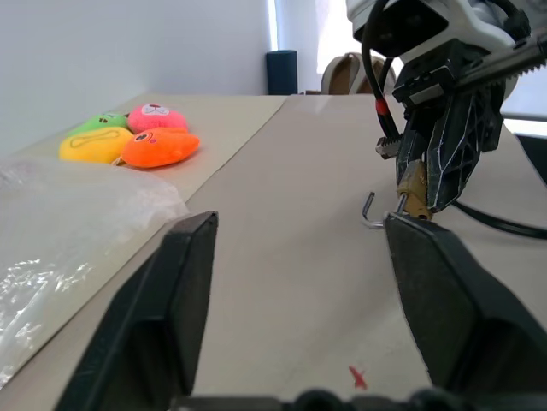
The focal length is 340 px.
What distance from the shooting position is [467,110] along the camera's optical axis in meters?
0.165

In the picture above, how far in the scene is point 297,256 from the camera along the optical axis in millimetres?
292

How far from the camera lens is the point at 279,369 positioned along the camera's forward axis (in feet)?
0.683

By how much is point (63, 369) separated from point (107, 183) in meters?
0.175

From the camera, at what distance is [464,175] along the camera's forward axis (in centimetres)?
15.6

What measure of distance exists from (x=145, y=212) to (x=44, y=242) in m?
0.080

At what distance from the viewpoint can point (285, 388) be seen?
0.198 metres

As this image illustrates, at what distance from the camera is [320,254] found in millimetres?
292

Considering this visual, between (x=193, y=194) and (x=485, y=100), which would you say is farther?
(x=193, y=194)

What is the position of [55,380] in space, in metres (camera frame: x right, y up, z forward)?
(-0.141, -0.111, 0.216)

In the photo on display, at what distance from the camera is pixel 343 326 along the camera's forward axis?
0.230m

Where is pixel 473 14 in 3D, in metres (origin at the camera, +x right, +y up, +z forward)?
(0.108, 0.106, 0.181)

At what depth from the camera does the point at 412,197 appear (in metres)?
0.150

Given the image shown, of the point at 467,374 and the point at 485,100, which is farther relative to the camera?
the point at 485,100

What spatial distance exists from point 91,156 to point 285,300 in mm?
352

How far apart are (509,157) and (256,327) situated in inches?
14.90

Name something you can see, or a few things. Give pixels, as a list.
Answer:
- open shackle [366,209]

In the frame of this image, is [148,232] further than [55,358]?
Yes
